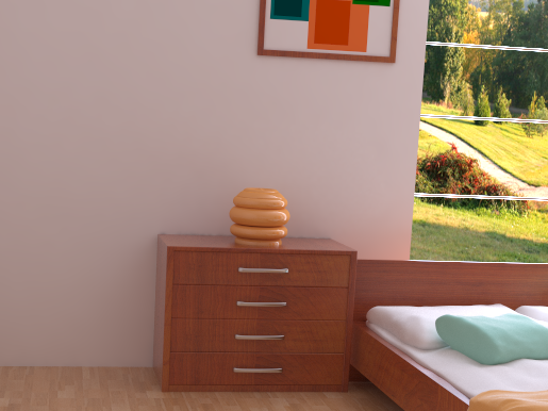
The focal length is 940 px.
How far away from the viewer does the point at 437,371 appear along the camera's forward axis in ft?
11.1

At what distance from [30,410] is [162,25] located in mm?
1758

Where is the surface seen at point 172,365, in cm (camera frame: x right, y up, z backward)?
(-42, -67, -392)

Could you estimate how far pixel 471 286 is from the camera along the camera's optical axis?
14.2ft

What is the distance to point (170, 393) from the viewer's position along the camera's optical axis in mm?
3902

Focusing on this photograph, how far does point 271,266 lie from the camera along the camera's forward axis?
3.97 m

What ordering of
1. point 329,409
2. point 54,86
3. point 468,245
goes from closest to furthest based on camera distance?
point 329,409
point 54,86
point 468,245

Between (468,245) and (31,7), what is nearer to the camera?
(31,7)

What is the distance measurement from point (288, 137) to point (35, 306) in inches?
54.3

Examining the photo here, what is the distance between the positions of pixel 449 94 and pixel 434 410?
3797 millimetres

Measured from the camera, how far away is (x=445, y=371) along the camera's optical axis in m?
3.35

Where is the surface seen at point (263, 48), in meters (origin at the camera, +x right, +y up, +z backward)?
(-0.05, 0.70, -4.27)

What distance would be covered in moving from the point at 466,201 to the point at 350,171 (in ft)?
8.44

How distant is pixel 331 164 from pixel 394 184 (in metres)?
0.32

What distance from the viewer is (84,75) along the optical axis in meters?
4.12

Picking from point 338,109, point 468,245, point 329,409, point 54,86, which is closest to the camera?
point 329,409

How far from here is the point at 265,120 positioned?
14.2ft

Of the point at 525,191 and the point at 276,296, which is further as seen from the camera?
the point at 525,191

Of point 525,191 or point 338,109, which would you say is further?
point 525,191

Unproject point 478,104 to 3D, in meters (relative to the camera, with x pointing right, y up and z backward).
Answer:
(1.42, 0.69, -6.74)

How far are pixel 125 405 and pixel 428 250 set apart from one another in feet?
11.6

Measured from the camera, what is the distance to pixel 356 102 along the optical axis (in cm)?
440

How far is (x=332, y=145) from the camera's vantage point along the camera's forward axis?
4.40 meters
